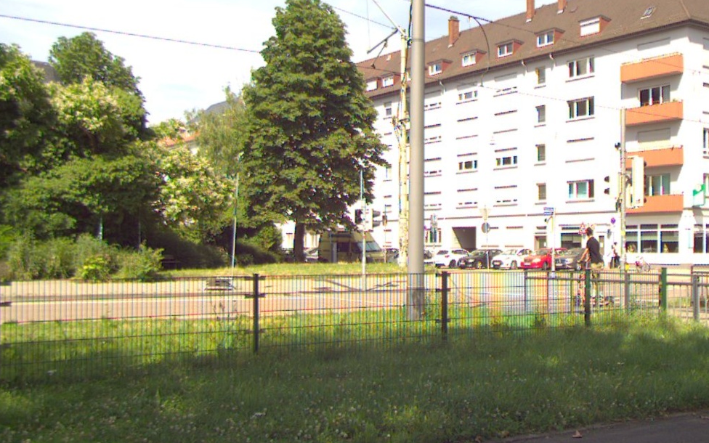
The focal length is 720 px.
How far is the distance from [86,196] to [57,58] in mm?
39650

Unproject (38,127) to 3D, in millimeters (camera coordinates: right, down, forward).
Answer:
(-13785, -3965, 32697)

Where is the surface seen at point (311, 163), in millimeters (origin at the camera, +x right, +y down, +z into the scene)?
(-2476, -3254, 42709)

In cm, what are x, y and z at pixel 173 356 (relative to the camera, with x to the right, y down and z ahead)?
(-208, 151, 844)

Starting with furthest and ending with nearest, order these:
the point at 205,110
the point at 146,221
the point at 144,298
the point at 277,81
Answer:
1. the point at 205,110
2. the point at 277,81
3. the point at 146,221
4. the point at 144,298

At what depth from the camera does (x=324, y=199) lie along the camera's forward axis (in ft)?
145

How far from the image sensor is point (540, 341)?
9.23 m

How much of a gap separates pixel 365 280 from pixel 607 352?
2140 centimetres

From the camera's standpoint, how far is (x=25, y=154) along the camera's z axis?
1289 inches

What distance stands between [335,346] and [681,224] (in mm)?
41491

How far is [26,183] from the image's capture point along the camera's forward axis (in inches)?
1255

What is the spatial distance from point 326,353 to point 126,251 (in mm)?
22250

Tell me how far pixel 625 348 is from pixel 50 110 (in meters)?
30.0

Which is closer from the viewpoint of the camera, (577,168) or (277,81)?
(277,81)

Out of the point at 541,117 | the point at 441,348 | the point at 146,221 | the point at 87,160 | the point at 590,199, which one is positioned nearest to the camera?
the point at 441,348

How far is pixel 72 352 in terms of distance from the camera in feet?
29.4

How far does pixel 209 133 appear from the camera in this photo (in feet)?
187

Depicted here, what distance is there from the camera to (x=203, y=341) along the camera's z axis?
957 centimetres

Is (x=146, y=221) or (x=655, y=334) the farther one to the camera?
(x=146, y=221)

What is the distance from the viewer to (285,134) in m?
41.7

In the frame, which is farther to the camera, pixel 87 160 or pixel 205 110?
pixel 205 110

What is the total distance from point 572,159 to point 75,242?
35309 millimetres

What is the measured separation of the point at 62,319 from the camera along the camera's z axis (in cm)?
1407
